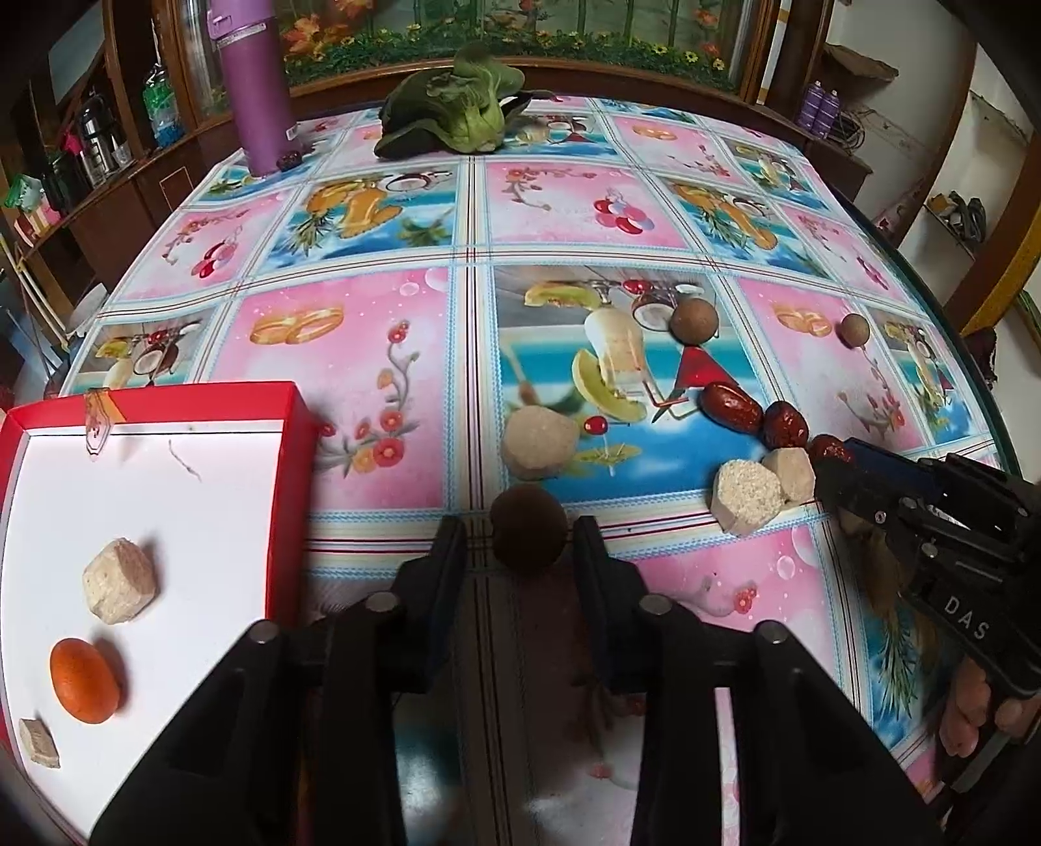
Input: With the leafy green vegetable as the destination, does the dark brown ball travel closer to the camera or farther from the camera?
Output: farther
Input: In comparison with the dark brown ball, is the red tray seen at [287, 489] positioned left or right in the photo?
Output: left
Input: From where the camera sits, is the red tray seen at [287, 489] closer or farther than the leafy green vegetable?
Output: closer
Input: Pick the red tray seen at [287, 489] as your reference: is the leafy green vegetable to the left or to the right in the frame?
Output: right
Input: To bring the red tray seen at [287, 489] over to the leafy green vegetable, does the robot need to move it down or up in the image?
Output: up
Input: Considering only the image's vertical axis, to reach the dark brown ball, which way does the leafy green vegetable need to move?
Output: down
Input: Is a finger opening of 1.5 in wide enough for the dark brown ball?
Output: yep
